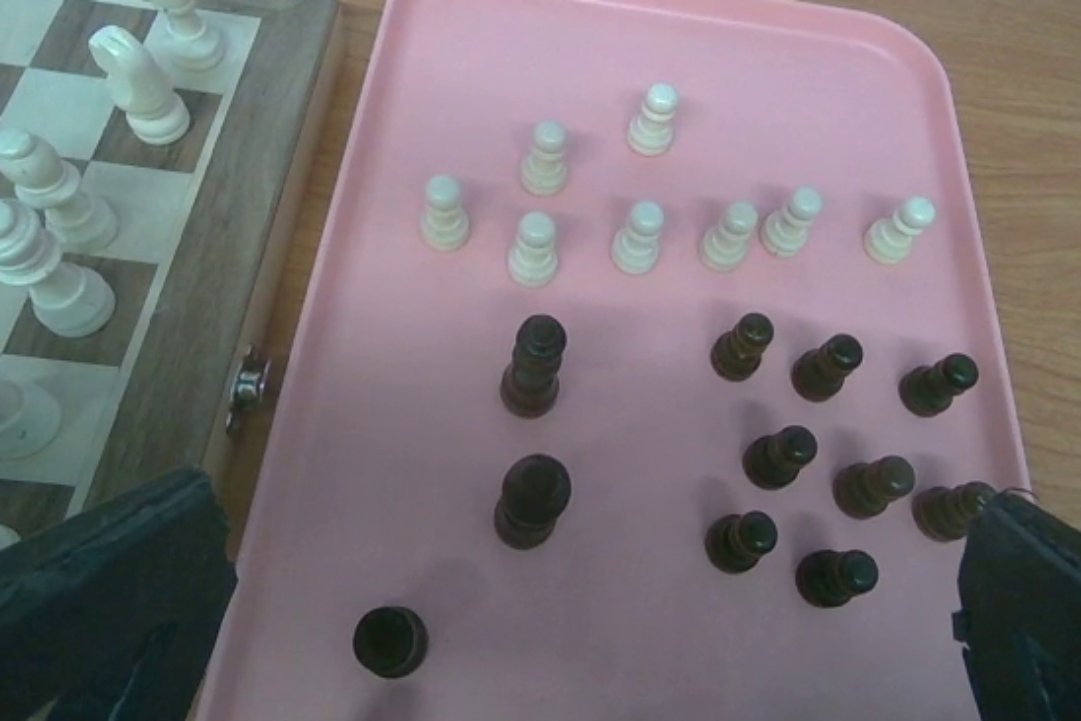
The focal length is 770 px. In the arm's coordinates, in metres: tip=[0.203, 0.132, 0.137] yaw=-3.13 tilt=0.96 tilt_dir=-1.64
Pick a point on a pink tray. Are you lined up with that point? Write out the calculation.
Pink tray: pixel (605, 629)
Spot straight below the gripper: (544, 613)
Gap right in the picture ≈ 0.017 m
Gap up in the picture ≈ -0.003 m
Picture right, in the arm's axes = (cos(yaw), sin(yaw)) = (cos(-3.13), sin(-3.13)) = (-1.000, -0.012)
Picture up, in the arm's axes = (-sin(yaw), cos(yaw)) = (0.012, -1.000)
Move = gap right × picture right + gap up × picture up = 0.017 × (-1.000, -0.012) + (-0.003) × (0.012, -1.000) = (-0.017, 0.003) m
Goal = tip + move = (0.203, 0.132) + (-0.017, 0.003) = (0.186, 0.135) m
Length of the move = √((-0.017)² + 0.003²) = 0.017 m
Lined up (within 0.02 m)? 0.017 < 0.02, so yes
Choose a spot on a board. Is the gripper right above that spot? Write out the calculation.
Board: pixel (207, 201)
Spot straight below the gripper: (544, 613)
Gap right in the picture ≈ -0.105 m
Gap up in the picture ≈ 0.106 m
Picture right, in the arm's axes = (cos(yaw), sin(yaw)) = (cos(-3.13), sin(-3.13)) = (-1.000, -0.012)
Picture up, in the arm's axes = (-sin(yaw), cos(yaw)) = (0.012, -1.000)
Move = gap right × picture right + gap up × picture up = -0.105 × (-1.000, -0.012) + 0.106 × (0.012, -1.000) = (0.106, -0.105) m
Goal = tip + move = (0.203, 0.132) + (0.106, -0.105) = (0.309, 0.027) m
Length of the move = √(0.106² + (-0.105)²) = 0.149 m
Lined up (within 0.02 m)? 0.149 ≥ 0.02, so no
